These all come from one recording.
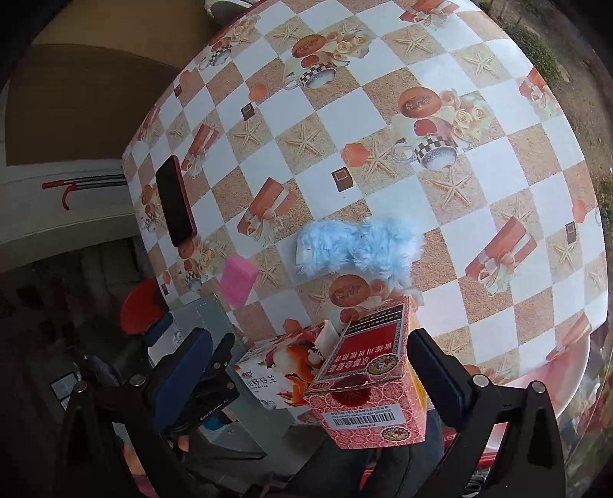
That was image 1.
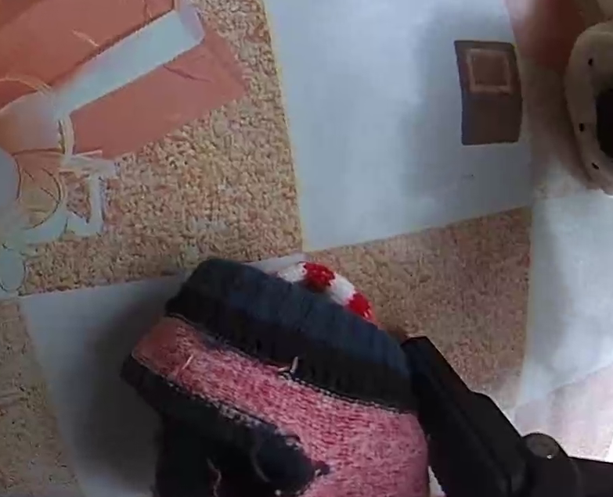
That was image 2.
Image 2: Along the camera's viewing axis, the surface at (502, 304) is 12.6 cm out.
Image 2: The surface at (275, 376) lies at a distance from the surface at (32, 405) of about 6.9 cm.
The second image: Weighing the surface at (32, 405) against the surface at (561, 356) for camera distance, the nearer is the surface at (32, 405).
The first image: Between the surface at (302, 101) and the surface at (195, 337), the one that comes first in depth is the surface at (195, 337).
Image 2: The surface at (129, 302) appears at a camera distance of 10.1 cm.
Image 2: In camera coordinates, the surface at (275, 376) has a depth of 7.7 cm.
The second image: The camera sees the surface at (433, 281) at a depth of 11.8 cm.
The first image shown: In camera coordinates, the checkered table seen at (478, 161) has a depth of 19.3 cm.
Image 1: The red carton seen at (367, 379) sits 14.4 cm from the camera.
